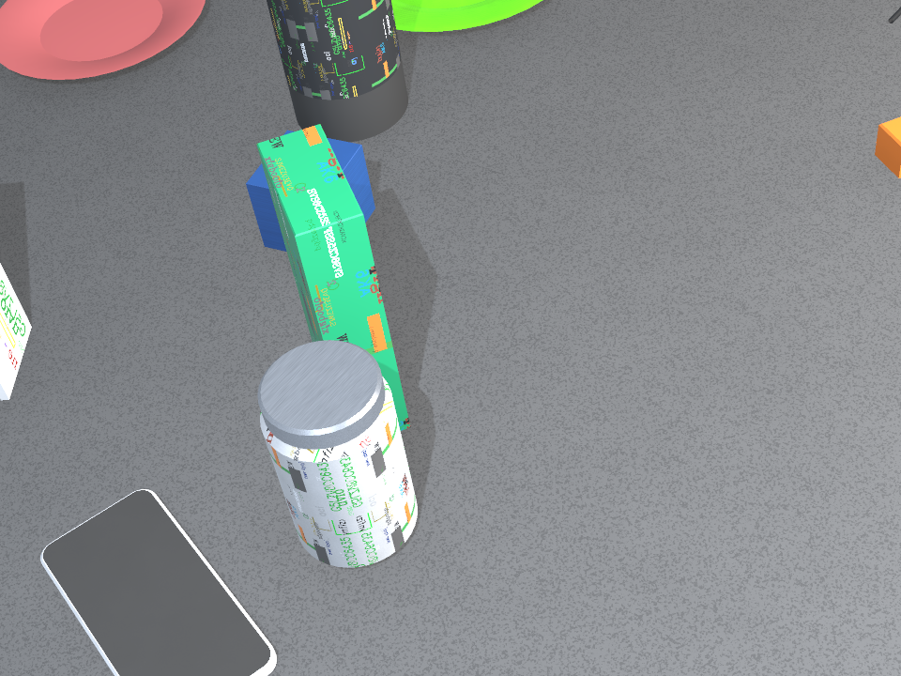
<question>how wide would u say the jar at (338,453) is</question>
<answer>Approximately 68 mm.</answer>
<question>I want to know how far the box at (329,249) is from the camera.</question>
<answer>726 mm, roughly.</answer>
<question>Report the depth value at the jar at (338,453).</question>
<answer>Roughly 704 mm.</answer>
